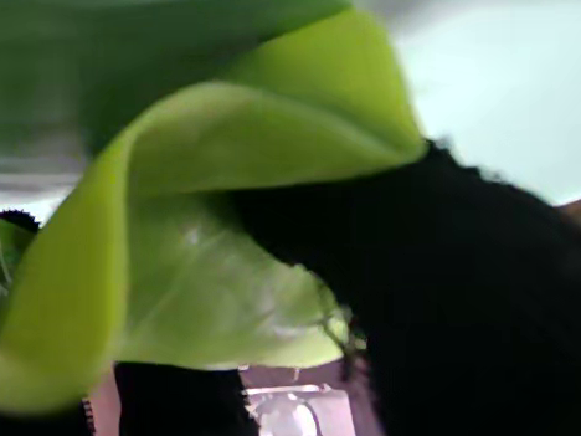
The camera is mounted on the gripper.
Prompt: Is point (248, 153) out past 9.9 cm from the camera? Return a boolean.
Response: false

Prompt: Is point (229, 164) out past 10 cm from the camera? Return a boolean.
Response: false

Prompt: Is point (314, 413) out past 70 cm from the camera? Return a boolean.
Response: false

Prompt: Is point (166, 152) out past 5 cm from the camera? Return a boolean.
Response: true

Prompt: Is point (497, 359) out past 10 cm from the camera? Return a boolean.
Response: false

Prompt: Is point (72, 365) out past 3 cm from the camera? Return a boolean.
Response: true

